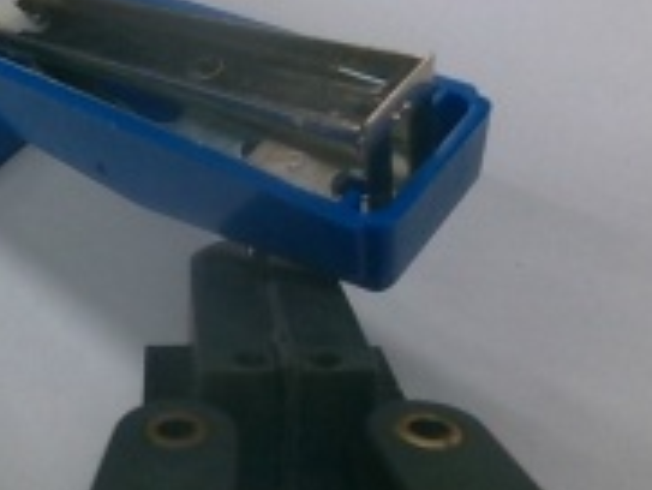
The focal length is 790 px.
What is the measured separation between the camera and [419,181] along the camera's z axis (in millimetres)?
78

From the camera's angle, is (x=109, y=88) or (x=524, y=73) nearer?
(x=109, y=88)

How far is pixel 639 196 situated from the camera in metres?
0.15

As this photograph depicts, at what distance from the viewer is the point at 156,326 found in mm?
124

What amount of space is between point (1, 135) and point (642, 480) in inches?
4.61

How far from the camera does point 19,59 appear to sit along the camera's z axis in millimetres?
99

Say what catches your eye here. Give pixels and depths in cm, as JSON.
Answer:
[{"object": "lid", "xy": [401, 192], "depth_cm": 7.9}]

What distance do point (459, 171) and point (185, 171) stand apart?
0.092 ft

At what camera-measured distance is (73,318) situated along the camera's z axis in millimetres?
124

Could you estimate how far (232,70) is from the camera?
0.09 meters

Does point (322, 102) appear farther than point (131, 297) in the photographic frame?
No

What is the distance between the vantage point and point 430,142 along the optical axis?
0.08 metres

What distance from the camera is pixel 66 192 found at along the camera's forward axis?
0.14 meters

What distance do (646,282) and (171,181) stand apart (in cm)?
8.7

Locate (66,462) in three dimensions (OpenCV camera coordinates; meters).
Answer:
(-0.038, 0.032, 0.110)

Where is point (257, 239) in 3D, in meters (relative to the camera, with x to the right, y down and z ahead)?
(-0.007, -0.001, 0.083)

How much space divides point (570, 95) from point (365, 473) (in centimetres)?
11.2
